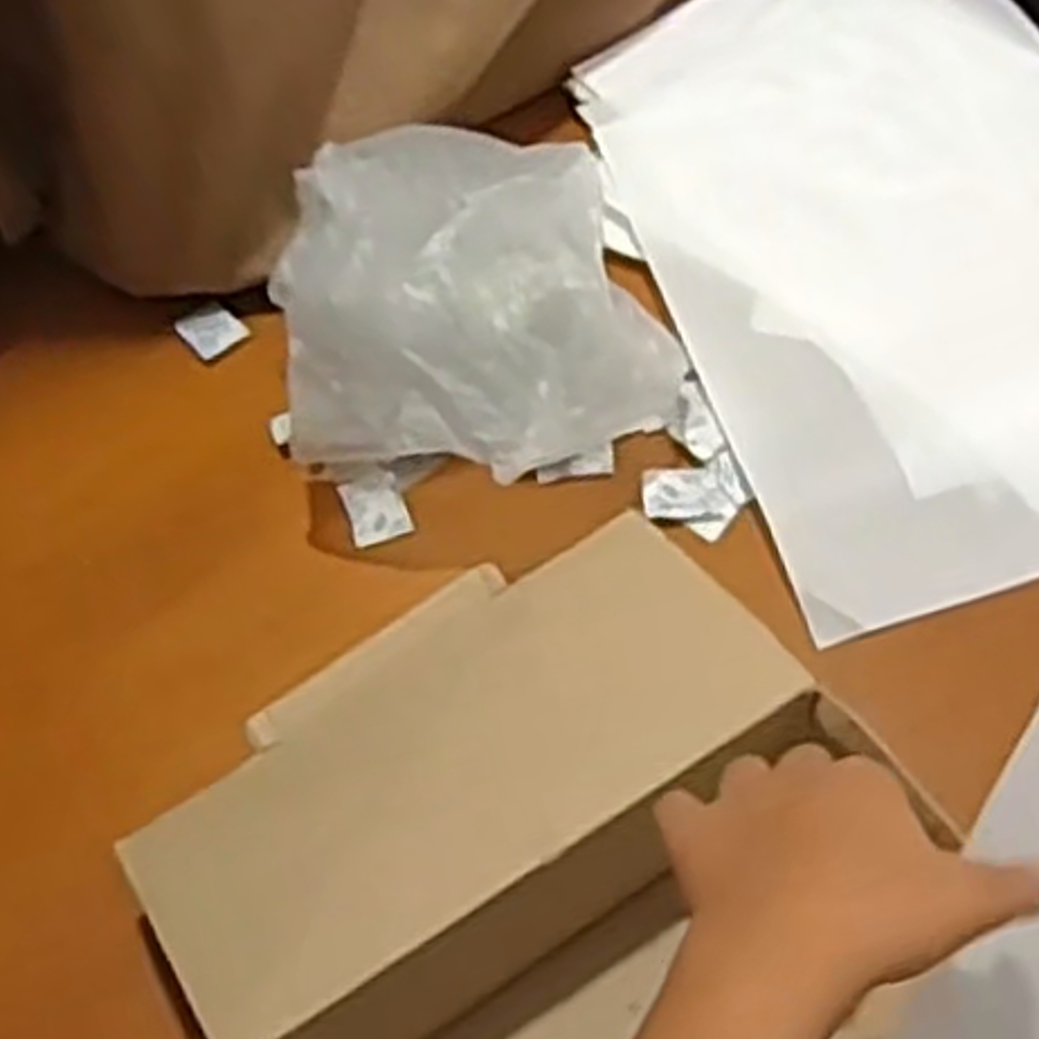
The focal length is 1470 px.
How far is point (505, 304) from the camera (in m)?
0.668
